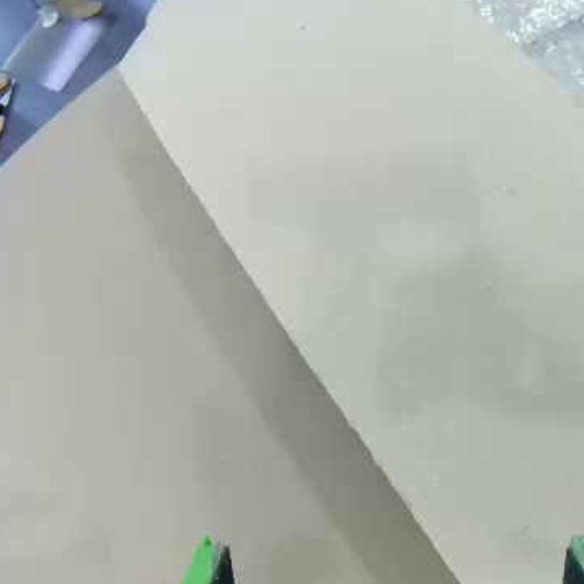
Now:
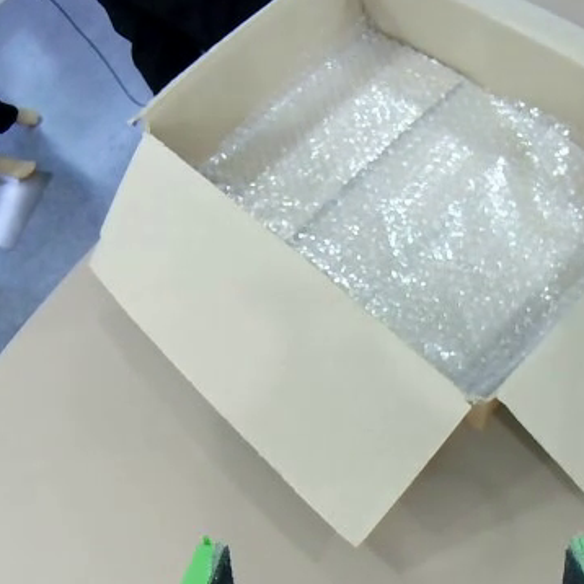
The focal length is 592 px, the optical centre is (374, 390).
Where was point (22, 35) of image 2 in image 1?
out of view
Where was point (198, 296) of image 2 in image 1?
[310, 135]
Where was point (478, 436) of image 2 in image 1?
out of view
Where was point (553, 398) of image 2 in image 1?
out of view
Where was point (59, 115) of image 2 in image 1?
out of view
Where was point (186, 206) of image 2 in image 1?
out of view
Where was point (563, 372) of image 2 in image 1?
out of view
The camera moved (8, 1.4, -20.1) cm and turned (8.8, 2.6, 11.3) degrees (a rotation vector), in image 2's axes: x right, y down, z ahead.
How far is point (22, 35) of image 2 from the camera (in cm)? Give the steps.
Same point in image 1: out of view, so can't triangulate
Depth ≈ 202.5 cm
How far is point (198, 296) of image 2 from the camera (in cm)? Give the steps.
Same point in image 1: (310, 135)
Lens distortion: too large to triangulate
Depth ≈ 41.2 cm
